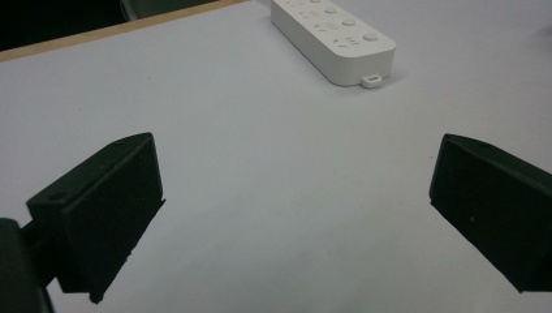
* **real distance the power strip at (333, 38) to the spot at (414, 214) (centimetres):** 19.6
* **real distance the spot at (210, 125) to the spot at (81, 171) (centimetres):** 18.5
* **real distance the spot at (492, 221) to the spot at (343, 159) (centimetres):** 14.4
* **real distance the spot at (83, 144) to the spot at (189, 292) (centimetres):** 16.7
